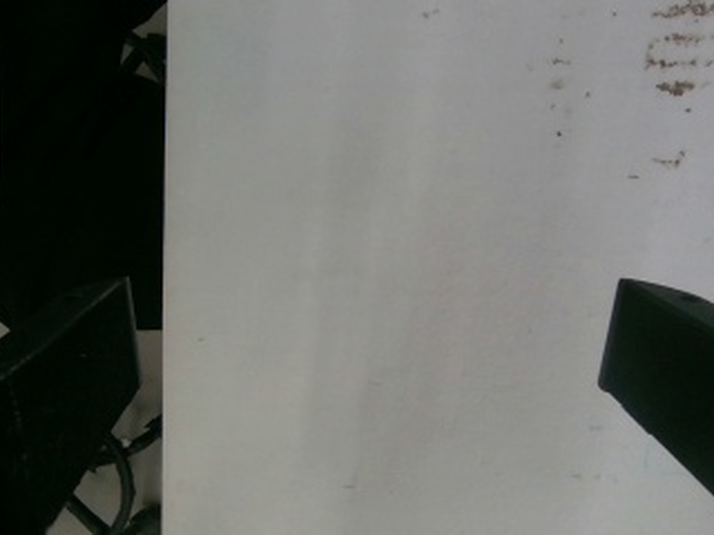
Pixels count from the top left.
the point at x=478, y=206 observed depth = 24 cm
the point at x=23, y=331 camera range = 7 cm
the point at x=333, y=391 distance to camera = 25 cm
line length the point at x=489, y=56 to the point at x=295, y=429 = 20 cm
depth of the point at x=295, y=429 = 25 cm
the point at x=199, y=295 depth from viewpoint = 24 cm
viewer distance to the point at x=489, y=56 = 23 cm
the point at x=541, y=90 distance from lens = 23 cm
